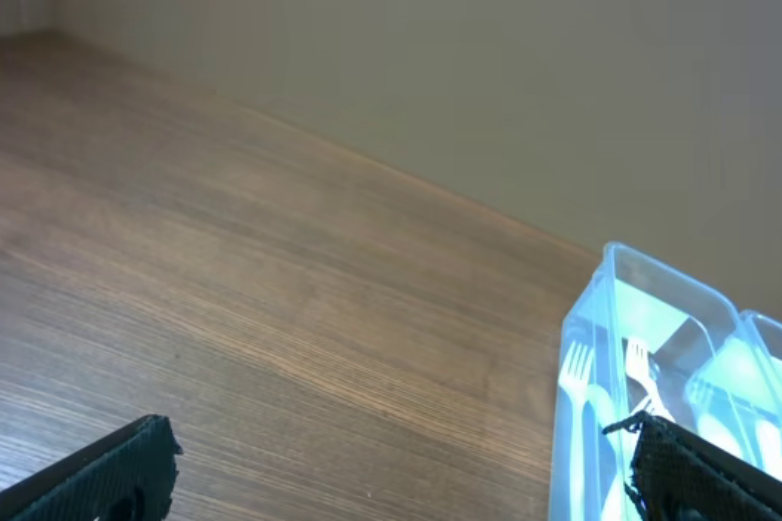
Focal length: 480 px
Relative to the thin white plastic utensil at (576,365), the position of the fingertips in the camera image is lower.
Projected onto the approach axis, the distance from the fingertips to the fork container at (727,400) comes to 24 cm.
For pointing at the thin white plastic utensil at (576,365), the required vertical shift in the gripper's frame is down.
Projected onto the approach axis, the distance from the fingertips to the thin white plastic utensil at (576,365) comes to 25 cm.
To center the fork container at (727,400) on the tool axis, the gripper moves 27 cm right and 20 cm down.
